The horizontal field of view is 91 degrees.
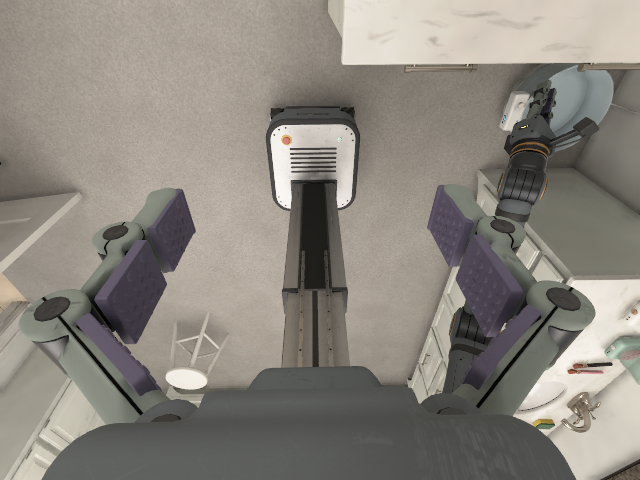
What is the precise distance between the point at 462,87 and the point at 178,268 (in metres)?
2.02

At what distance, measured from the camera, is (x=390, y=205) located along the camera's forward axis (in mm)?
1890

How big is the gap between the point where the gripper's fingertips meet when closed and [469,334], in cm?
64.3

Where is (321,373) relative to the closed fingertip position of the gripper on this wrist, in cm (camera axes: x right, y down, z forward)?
(0.6, 25.4, 42.5)

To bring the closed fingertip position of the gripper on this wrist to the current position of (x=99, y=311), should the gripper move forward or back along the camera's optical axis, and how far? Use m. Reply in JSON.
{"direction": "back", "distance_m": 0.046}

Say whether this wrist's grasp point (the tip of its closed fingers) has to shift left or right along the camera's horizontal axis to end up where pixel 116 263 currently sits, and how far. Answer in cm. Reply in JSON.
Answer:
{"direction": "left", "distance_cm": 5.8}

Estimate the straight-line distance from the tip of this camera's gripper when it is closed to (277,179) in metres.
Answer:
1.39

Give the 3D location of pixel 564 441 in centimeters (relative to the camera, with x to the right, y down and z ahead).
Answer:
(143.9, 118.6, 184.9)

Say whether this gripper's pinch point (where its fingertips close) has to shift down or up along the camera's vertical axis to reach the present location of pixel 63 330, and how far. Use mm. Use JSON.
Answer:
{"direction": "down", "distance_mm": 37}

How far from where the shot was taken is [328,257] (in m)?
1.08

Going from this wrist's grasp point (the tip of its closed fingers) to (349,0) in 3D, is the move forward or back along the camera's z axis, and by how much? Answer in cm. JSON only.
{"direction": "forward", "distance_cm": 37.5}

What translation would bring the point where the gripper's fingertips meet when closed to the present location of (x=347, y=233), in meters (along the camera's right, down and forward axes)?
(0.180, -0.027, 1.880)

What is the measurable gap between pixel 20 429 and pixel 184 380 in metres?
0.96

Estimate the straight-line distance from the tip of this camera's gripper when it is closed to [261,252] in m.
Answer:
2.01

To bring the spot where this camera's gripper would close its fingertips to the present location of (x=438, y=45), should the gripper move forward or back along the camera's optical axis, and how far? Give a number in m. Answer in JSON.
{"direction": "forward", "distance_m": 0.418}

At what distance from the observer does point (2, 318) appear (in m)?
2.25

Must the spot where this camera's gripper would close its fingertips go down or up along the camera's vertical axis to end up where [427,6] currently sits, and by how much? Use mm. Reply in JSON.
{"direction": "up", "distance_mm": 373}

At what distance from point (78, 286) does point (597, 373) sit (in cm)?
316.6

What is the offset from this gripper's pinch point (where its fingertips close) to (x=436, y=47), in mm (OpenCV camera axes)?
(211, -328, 420)

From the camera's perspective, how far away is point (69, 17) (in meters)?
1.28
